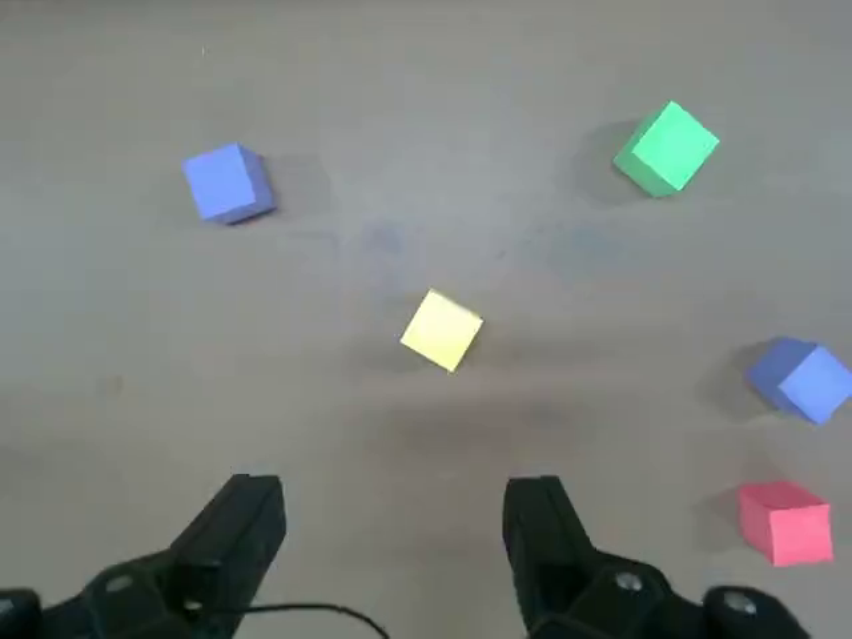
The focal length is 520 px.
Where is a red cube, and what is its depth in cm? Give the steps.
Location: (786, 519)
Endpoints: (782, 483), (788, 565)
Size in pixels = sqrt((788 - 782)^2 + (565 - 483)^2) = 82 px
Real size ≈ 8.7 cm
Depth = focal length * real size / size in pixels = 520 * 8.7 / 82 = 55.2 cm
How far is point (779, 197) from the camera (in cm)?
55.2
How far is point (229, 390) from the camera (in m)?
0.593
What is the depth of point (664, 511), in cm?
59.5
